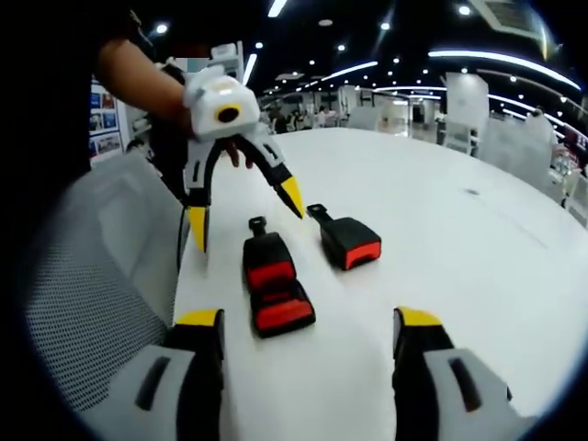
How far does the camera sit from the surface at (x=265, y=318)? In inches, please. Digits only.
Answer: 5.4
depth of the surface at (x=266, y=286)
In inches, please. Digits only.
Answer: 7.0
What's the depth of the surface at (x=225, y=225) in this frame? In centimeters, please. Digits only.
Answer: 31.6
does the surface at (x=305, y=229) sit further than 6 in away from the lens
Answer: yes
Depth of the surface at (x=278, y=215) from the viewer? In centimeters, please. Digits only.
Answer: 32.6
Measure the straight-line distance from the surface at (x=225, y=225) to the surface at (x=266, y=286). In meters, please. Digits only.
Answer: 0.178
